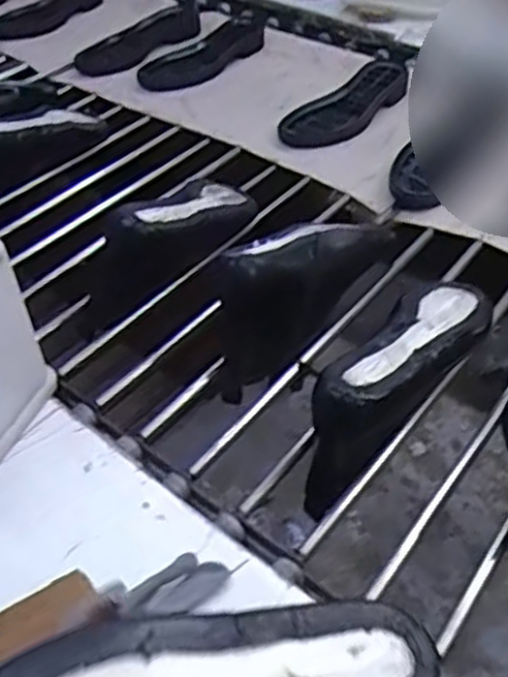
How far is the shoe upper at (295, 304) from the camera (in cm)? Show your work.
Endpoints: (379, 225), (225, 402)
Physical size ≈ 22.9 cm
Size in the image = √((379 − 225)² + (402 − 225)²) = 235 px
Focal length ≈ 750 px
Distance from the camera = focal length × physical size ÷ size in the image = 750 × 22.9 ÷ 235 = 73.1 cm
